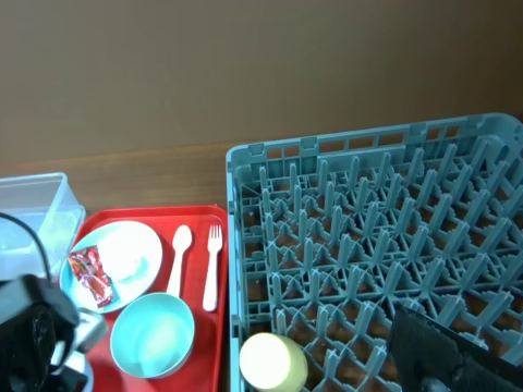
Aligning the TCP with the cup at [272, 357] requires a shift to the right.
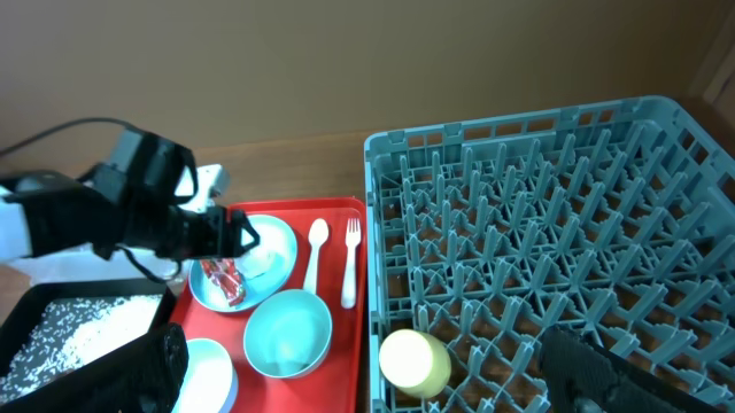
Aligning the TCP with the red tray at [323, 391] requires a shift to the left.
